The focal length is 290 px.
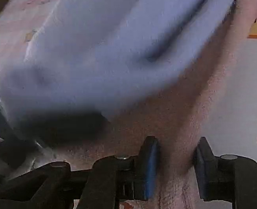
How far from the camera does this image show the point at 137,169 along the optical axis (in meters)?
0.101

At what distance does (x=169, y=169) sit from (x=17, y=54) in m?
0.333

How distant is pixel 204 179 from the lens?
94mm

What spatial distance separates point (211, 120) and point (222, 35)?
0.053m

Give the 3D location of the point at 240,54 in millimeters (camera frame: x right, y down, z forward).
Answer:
(73, -32, 180)

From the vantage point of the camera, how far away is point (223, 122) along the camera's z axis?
0.543 ft

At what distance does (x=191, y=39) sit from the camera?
16.5 cm

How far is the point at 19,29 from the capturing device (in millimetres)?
448

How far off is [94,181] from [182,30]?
117mm

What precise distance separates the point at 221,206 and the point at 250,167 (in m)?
0.052

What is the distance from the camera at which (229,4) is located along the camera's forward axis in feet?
0.561

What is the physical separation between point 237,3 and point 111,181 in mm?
147

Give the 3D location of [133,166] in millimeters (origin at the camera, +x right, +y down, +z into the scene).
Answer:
(1, 22, 104)

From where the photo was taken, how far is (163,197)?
137 mm

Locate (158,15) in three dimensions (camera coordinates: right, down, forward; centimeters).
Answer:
(1.6, -5.1, 16.2)

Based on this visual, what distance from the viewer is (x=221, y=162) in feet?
0.321

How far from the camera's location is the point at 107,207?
0.070 meters
